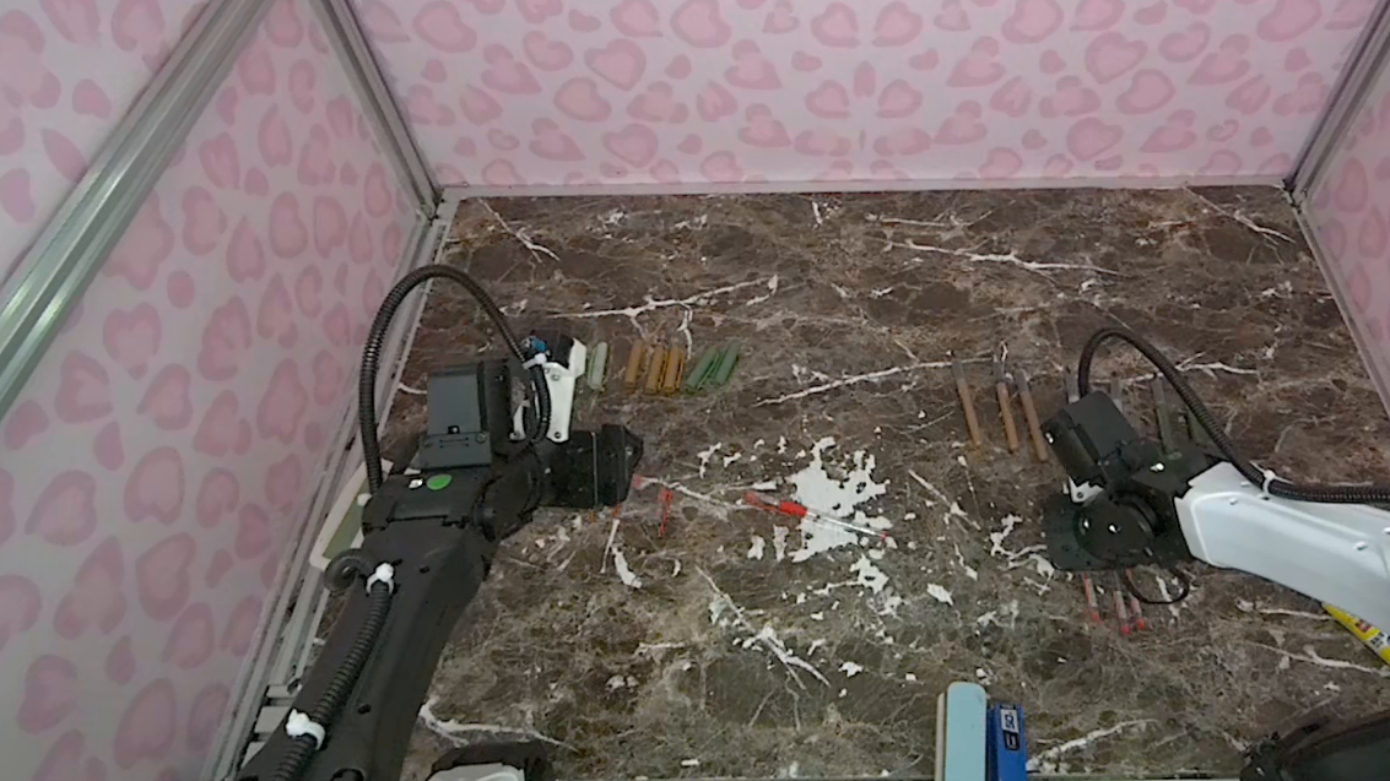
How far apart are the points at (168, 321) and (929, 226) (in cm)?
81.6
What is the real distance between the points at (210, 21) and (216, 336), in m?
0.290
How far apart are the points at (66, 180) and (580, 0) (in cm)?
52.7
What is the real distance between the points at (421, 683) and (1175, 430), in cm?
78.4
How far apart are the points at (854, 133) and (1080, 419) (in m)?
0.581
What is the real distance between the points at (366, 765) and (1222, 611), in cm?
75.2
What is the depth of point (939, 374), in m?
1.046
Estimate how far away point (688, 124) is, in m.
1.190
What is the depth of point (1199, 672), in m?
0.837
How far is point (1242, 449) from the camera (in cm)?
98.7
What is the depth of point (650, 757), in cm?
79.9
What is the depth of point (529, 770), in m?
0.666
